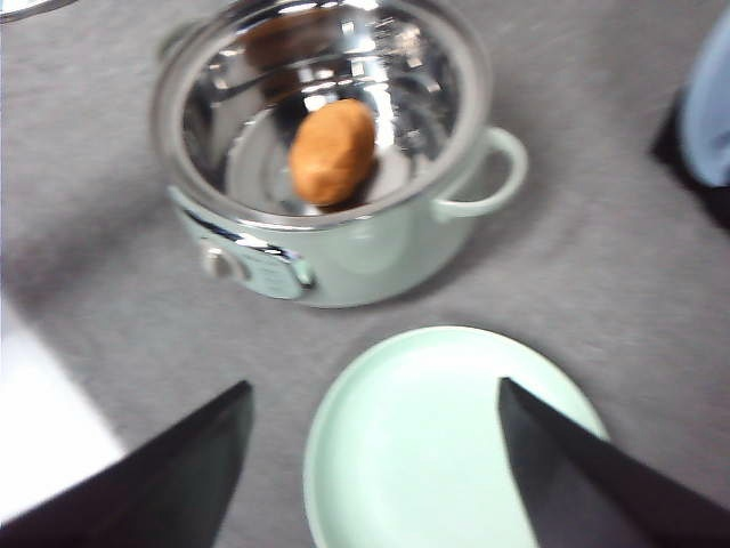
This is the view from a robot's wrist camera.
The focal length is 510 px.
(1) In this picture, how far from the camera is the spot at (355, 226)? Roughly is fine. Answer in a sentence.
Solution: The distance from the camera to the spot at (355, 226) is 316mm.
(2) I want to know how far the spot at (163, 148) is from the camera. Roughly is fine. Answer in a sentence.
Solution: Relative to the camera, the spot at (163, 148) sits at a depth of 359mm.
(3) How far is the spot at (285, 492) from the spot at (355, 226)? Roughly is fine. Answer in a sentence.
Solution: Taking depth into account, the spot at (285, 492) and the spot at (355, 226) are 201mm apart.
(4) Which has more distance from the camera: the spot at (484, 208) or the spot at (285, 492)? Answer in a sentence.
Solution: Of the two, the spot at (285, 492) and the spot at (484, 208), the farther is the spot at (285, 492).
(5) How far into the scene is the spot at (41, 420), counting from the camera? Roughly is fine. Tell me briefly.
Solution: The depth of the spot at (41, 420) is 415mm.
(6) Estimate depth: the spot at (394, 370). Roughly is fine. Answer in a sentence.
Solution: The distance between the lens and the spot at (394, 370) is 392mm.
